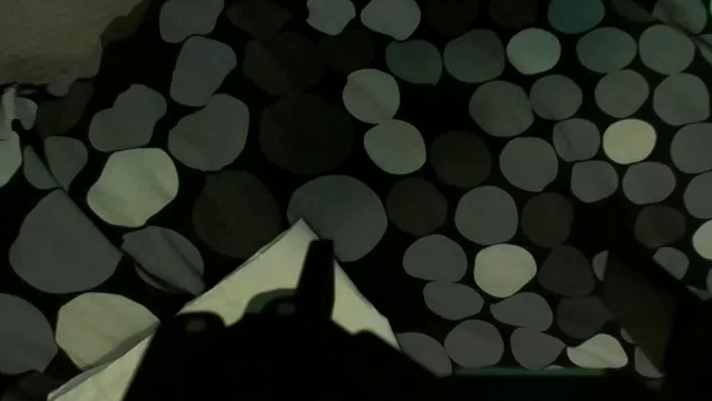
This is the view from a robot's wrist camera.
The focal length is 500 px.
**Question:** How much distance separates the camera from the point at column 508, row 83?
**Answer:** Looks like 0.417 m.

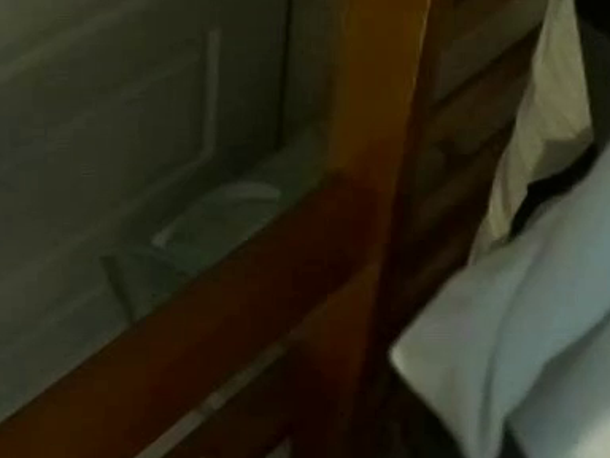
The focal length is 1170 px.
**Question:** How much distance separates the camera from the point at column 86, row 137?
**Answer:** Looks like 1.755 m.

